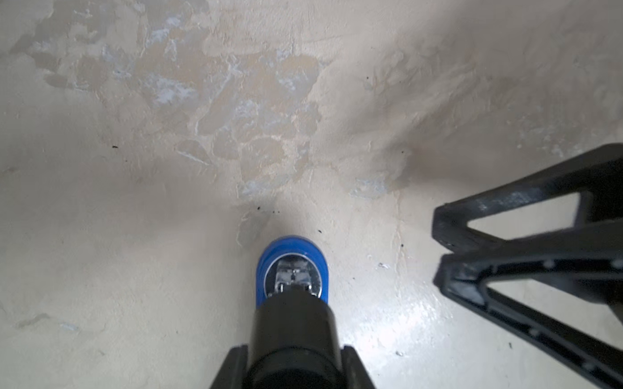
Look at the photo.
Nearer to camera: the point at x=215, y=57, or the point at x=525, y=151? the point at x=215, y=57
Give the depth of the point at x=595, y=58 relative to the camera. Measure in m. about 0.217 m
Estimate how far from the lens the point at x=209, y=91 is. Measure in m. about 0.174 m
The point at x=514, y=207 and the point at x=578, y=1: distance in m? about 0.171 m
How far does the camera sit from the point at x=578, y=1 in m? about 0.215 m
What is the distance between the point at x=530, y=149 and the point at x=595, y=58, measured point to point in m? about 0.075 m
i need the depth for the point at x=530, y=149
Measure in m. about 0.210 m
what depth is the point at x=514, y=207 at
Measure in m. about 0.141 m
